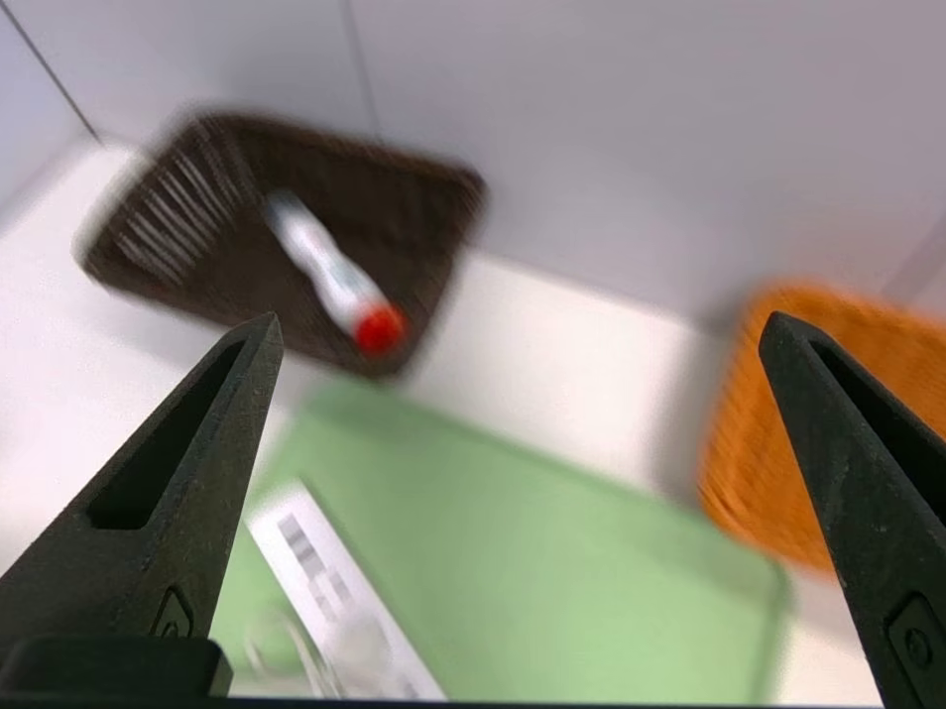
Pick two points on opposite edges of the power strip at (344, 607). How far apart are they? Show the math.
Real span: about 4.9 cm
Opposite edges: (307, 633), (373, 589)
Span in the image = sqrt((373 - 307)^2 + (633 - 589)^2) = 79 px
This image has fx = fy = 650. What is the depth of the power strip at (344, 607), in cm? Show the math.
Depth = focal length * real span / span in the image = 650 * 4.9 / 79 = 40.3 cm
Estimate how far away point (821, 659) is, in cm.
40.8
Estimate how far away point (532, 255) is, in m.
0.574
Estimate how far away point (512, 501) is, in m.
0.478
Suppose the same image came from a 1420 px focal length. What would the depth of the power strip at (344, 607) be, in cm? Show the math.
Depth = focal length * real span / span in the image = 1420 * 4.9 / 79 = 88.1 cm
